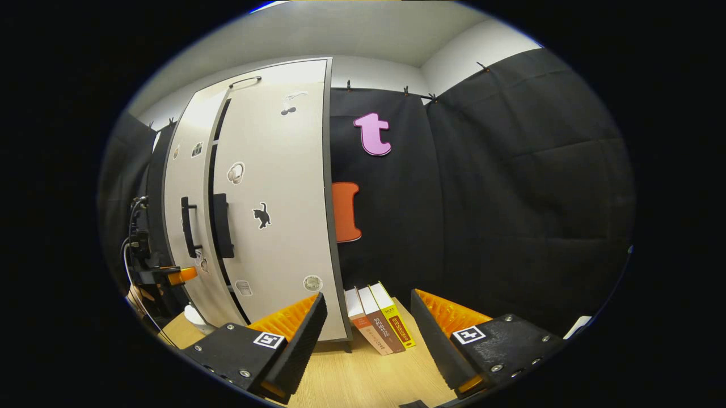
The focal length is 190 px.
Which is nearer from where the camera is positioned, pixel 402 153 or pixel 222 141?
pixel 222 141

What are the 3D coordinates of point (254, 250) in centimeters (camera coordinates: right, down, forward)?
(-25.2, 11.1, 35.5)

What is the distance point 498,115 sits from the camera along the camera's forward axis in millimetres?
632

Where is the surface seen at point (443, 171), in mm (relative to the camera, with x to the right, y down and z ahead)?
(494, -257, 1018)

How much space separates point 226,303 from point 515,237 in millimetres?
1122

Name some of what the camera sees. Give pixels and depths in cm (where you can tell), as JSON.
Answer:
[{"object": "wooden table", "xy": [363, 379]}, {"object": "white shoe cabinet", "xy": [266, 170], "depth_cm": 36.9}]

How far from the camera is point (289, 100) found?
385mm

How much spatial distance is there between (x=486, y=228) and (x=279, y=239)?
2.950ft

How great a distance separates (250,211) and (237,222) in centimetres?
4.8

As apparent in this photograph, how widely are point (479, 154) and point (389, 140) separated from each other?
53.1 centimetres

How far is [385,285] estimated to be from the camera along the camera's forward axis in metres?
0.93

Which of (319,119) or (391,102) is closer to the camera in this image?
(319,119)

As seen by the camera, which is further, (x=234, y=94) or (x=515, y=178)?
(x=515, y=178)

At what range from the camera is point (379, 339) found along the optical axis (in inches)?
16.08

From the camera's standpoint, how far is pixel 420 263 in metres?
0.96

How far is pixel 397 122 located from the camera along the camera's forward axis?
40.59 inches

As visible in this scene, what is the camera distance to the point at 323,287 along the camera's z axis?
1.307ft

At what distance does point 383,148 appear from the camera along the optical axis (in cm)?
97.9
